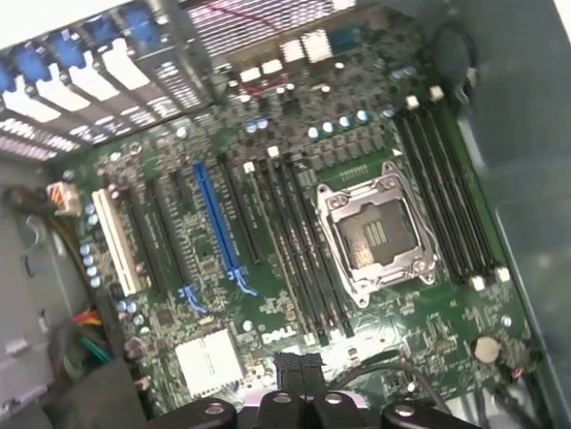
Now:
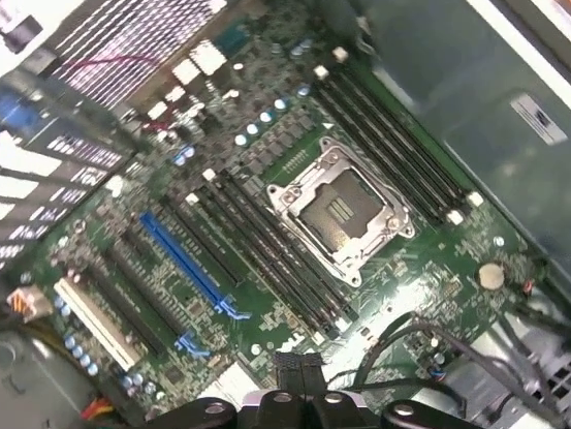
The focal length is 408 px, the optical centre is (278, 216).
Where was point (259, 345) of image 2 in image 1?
[252, 323]
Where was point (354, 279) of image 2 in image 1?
[362, 300]
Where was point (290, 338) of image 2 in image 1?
[282, 328]
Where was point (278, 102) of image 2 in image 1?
[361, 113]
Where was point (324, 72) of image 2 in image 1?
[415, 104]
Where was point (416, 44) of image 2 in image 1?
[515, 115]
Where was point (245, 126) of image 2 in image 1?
[322, 122]
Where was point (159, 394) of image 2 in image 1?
[144, 329]
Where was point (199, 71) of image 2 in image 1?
[304, 56]
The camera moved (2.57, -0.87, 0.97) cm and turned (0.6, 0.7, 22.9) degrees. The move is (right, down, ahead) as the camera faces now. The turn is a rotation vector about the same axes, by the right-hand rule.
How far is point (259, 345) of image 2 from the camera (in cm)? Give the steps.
In image 1: (252, 323)
Lens distortion: small
With the camera's turn undone = (252, 323) rotated by (-0.6, -0.7, -22.9) degrees = (292, 330)
Parallax in x = 292 - 259 = 33 px
Pixels from centre = 292 - 278 = 14 px
Depth = (focal length × move right - pixels from centre × move ahead) / parallax = (408 × 2.57 - 14 × 0.97) / 33 = (1048.56 - 13.58) / 33 = 1034.98 / 33 = 31.4 cm
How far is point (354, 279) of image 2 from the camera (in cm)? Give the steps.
In image 1: (362, 300)
Lens distortion: small
With the camera's turn undone = (362, 300) rotated by (-0.6, -0.7, -22.9) degrees = (384, 266)
Parallax in x = 384 - 354 = 30 px
Pixels from centre = 384 - 278 = 106 px
Depth = (focal length × move right - pixels from centre × move ahead) / parallax = (408 × 2.57 - 106 × 0.97) / 30 = (1048.56 - 102.82) / 30 = 945.74 / 30 = 31.5 cm
